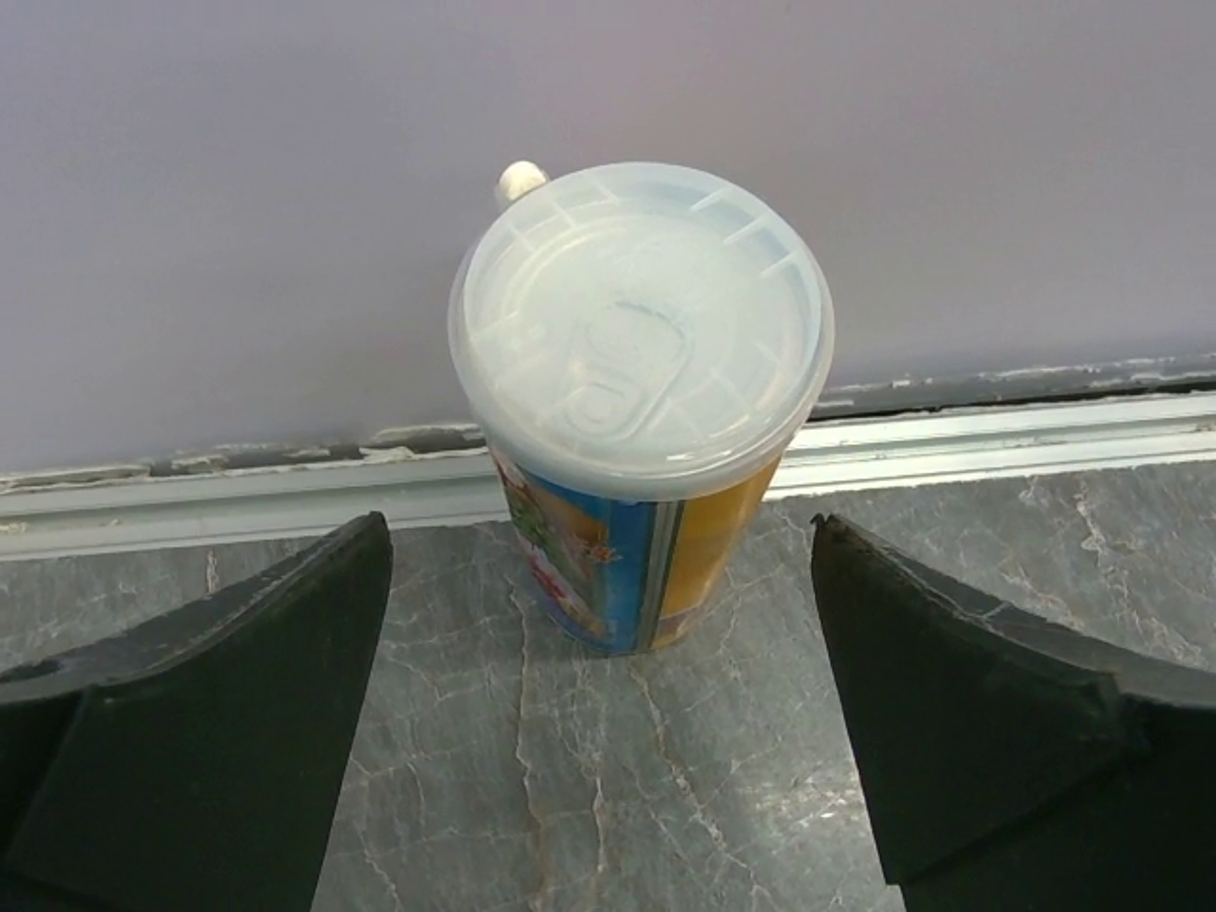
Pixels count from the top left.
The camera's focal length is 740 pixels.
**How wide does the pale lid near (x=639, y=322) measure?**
about 6.4cm

